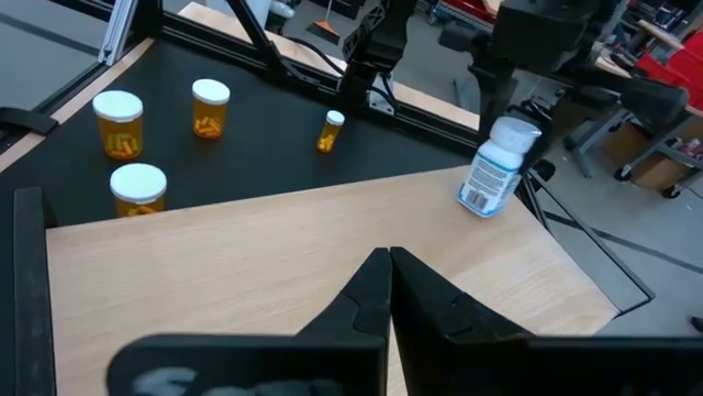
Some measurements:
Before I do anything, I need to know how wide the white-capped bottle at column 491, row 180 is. about 4.1 cm
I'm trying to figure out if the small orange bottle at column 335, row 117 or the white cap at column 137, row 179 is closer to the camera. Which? the white cap
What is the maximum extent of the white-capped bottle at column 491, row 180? about 9.0 cm
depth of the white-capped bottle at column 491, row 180 about 31.1 cm
